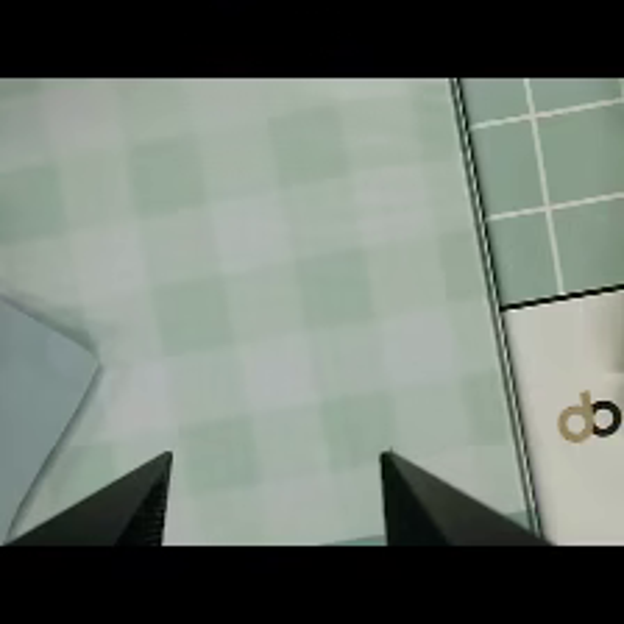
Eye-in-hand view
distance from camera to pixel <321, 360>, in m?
0.363 meters
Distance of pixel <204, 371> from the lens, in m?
0.363 meters
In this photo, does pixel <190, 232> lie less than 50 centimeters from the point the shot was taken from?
Yep
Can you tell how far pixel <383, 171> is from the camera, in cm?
36.0 centimeters
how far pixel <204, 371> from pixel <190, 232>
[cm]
8.0 centimeters
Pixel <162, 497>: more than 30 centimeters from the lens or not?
Nope
